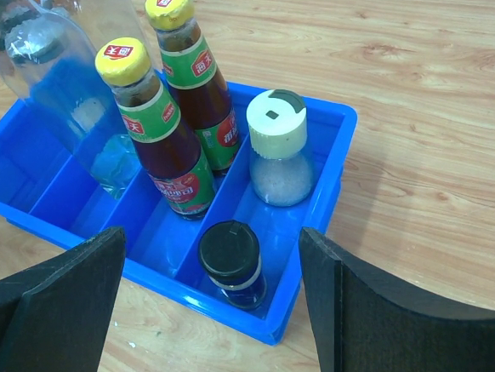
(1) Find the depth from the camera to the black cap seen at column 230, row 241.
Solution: roughly 23.9 cm
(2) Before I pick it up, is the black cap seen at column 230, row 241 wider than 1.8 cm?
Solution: yes
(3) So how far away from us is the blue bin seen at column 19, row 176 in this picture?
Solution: roughly 41.3 cm
